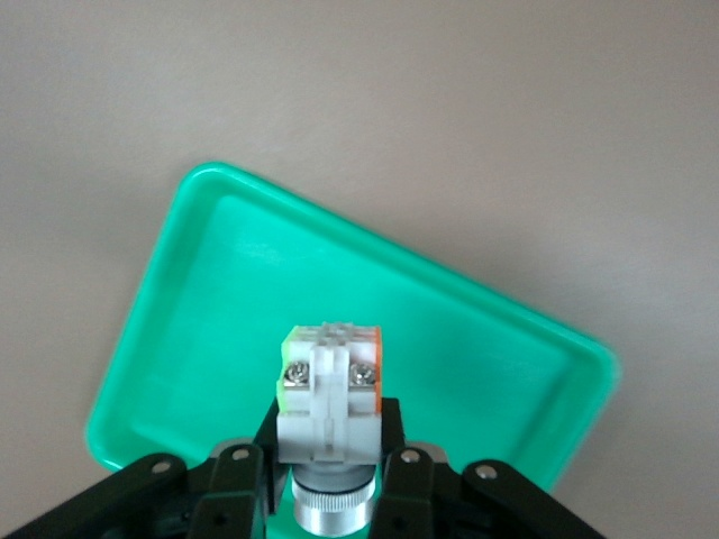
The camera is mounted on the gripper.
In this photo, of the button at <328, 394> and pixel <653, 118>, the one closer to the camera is the button at <328, 394>.
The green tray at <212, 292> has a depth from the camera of 33.1 centimeters.
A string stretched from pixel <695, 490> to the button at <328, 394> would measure 39.2 centimeters.
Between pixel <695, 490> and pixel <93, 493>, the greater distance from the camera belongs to pixel <695, 490>.
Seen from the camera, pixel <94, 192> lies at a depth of 31.8 centimeters.
